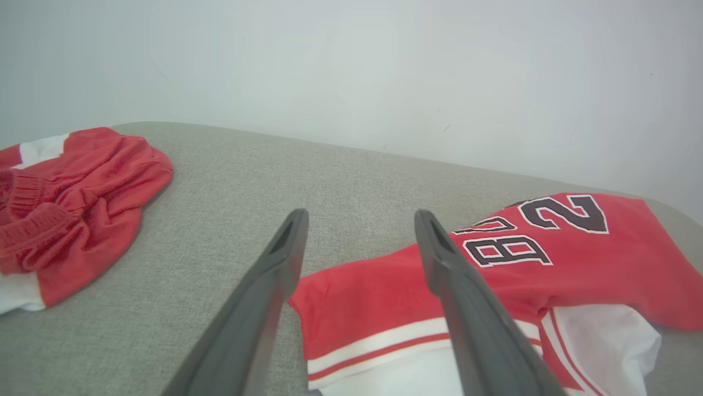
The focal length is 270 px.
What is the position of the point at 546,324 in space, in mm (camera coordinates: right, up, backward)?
(159, -95, -209)

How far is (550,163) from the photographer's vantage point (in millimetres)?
638

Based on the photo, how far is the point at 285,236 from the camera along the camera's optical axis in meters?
0.092

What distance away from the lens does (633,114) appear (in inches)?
22.10

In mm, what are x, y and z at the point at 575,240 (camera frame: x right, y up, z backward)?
(202, -29, -229)

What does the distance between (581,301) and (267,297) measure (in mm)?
224

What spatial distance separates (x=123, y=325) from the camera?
0.548ft

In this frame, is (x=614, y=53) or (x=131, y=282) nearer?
(x=131, y=282)

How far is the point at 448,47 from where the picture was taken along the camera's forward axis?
48.7 centimetres

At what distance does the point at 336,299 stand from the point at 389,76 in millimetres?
478

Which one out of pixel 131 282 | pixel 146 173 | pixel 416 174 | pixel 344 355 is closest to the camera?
pixel 344 355

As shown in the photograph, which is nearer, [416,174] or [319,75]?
[416,174]

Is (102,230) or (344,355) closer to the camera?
(344,355)

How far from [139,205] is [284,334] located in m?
0.180

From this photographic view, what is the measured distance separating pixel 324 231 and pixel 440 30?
45.0cm

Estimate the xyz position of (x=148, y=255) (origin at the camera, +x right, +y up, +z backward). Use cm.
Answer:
(-16.2, -3.7, -20.7)

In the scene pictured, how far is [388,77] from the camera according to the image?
520 millimetres

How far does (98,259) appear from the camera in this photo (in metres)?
0.184

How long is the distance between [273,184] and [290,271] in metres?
0.227

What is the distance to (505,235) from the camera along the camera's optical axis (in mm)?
234

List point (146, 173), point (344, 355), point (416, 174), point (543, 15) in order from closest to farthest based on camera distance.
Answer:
point (344, 355), point (146, 173), point (416, 174), point (543, 15)

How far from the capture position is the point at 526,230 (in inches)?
9.34

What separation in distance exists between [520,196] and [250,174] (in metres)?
0.368
